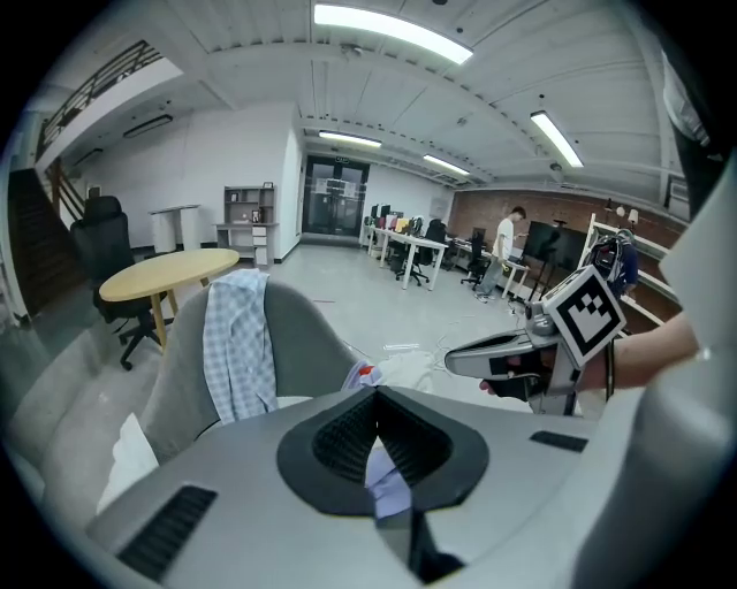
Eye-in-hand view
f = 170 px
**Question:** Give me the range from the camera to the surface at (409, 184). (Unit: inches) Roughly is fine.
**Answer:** 184 in

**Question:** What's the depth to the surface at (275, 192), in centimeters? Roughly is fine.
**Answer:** 230 cm

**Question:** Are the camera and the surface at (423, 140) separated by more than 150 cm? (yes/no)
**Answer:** Yes

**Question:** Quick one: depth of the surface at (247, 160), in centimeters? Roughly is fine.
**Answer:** 194 cm

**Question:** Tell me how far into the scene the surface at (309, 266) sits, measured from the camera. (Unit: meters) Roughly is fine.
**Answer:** 2.92 m

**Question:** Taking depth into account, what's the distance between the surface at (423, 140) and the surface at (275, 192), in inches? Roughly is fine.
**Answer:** 123 in

